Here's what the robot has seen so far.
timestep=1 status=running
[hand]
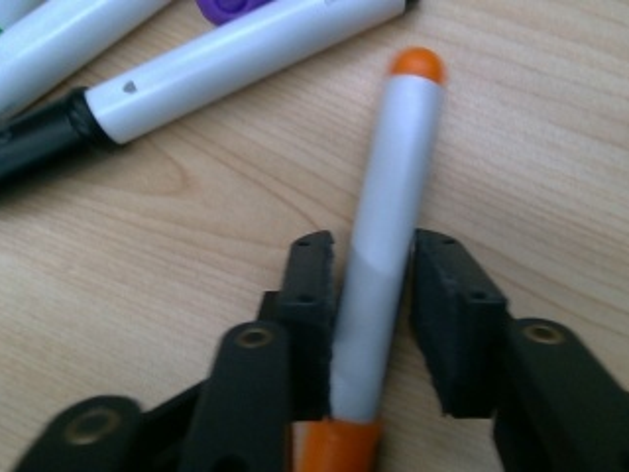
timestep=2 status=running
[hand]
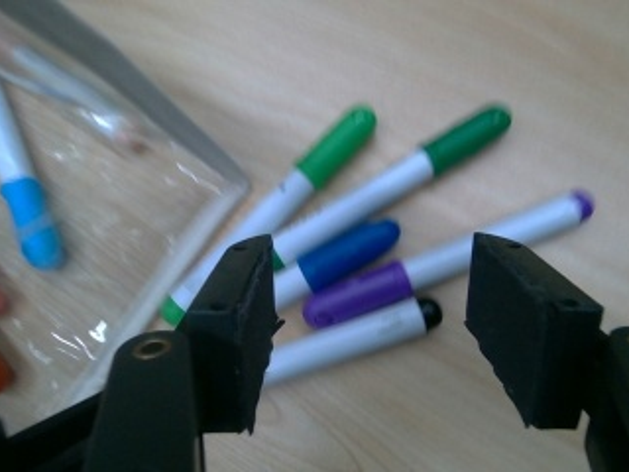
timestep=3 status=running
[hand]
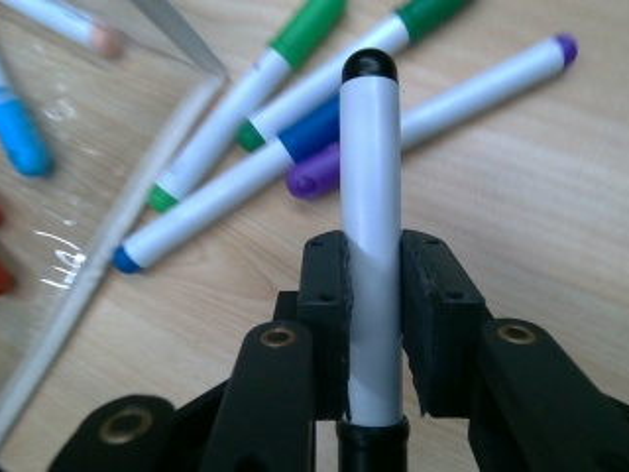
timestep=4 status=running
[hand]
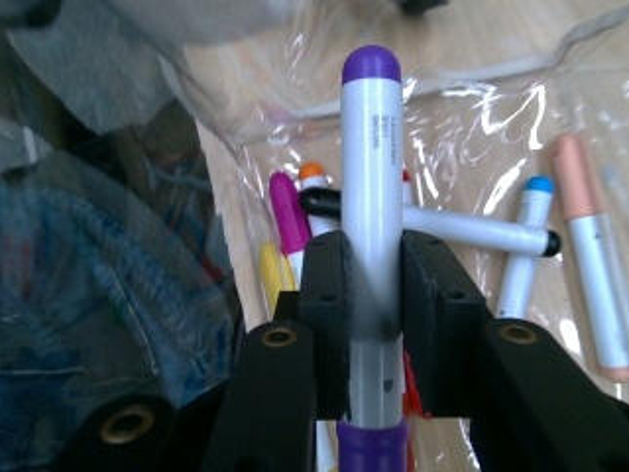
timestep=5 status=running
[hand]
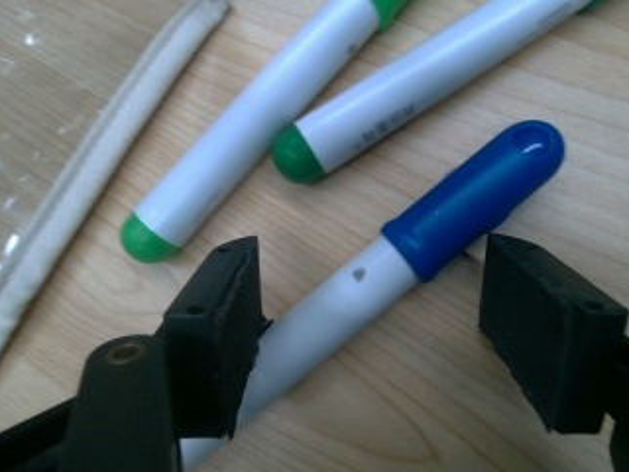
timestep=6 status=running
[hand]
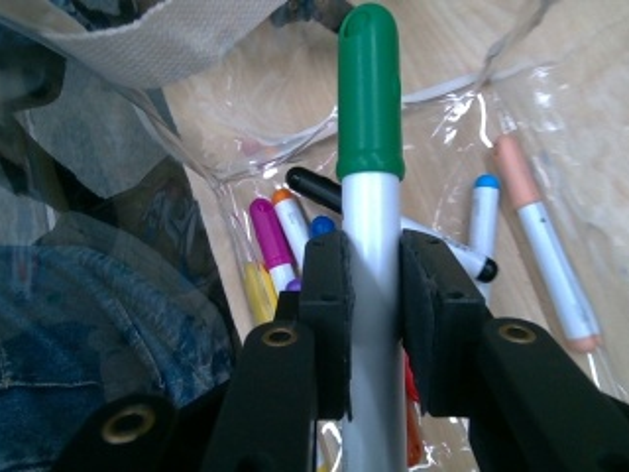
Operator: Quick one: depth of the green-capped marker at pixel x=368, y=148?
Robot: About 108 millimeters
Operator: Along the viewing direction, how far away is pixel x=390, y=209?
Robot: About 104 millimeters
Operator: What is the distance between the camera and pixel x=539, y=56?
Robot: About 275 millimeters
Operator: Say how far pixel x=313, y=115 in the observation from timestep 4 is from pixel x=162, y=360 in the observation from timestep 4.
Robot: About 177 millimeters
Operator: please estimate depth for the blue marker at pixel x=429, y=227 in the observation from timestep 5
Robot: About 98 millimeters
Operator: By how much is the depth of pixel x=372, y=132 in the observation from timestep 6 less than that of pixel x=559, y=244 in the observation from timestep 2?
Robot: 80 millimeters
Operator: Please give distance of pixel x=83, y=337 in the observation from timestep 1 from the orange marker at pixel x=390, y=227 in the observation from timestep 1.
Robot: About 85 millimeters
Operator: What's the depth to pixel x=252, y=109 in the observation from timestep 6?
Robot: About 302 millimeters
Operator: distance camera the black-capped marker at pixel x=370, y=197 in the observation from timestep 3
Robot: About 102 millimeters
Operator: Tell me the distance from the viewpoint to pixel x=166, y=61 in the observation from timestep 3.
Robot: About 221 millimeters
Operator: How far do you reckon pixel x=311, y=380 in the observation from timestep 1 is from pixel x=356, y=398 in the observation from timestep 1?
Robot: About 25 millimeters
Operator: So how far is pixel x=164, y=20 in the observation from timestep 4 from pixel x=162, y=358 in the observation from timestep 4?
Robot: About 223 millimeters
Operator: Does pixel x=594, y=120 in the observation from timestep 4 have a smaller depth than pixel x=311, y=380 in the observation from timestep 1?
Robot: No
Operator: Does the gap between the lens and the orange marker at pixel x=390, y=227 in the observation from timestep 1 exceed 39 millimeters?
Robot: Yes
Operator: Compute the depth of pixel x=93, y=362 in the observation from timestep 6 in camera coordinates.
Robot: About 274 millimeters
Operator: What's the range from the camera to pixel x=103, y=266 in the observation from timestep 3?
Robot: About 196 millimeters
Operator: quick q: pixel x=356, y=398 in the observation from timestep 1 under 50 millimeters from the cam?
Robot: No
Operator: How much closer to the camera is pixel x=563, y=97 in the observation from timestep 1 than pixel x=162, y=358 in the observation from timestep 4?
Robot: 159 millimeters
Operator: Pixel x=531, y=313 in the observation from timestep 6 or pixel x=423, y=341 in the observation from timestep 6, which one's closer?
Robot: Pixel x=423, y=341 in the observation from timestep 6
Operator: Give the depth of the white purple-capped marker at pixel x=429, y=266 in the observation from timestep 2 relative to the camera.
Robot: About 182 millimeters
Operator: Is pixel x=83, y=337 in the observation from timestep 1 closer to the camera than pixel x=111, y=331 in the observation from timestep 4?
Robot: Yes
